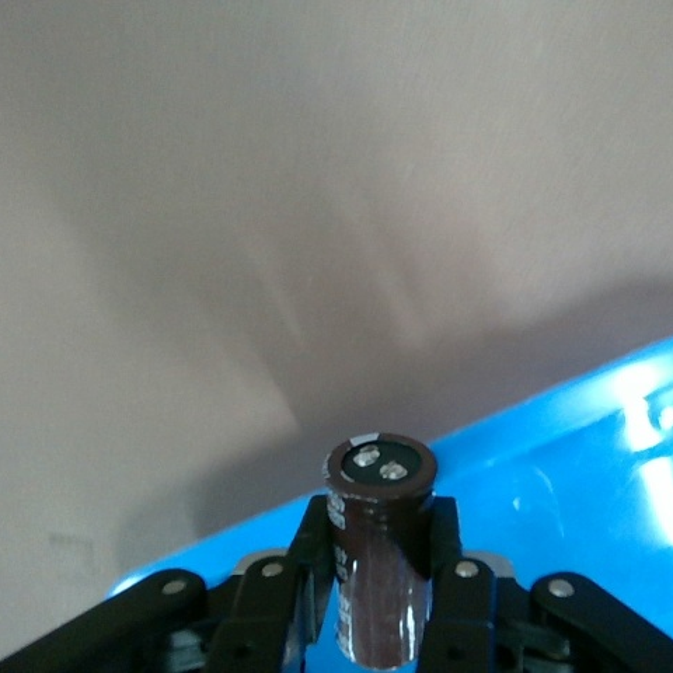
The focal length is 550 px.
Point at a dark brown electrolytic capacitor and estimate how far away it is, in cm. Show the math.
Position in the image: (382, 561)
Endpoints: (336, 555), (428, 548)
Size in pixels = √((428 − 336)² + (555 − 548)²) = 92 px
Actual size ≈ 2.3 cm
Distance = focal length × actual size / size in pixels = 550 × 2.3 / 92 = 13.8 cm
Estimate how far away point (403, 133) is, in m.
0.170
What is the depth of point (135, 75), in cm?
17.4
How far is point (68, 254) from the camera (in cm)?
19.3
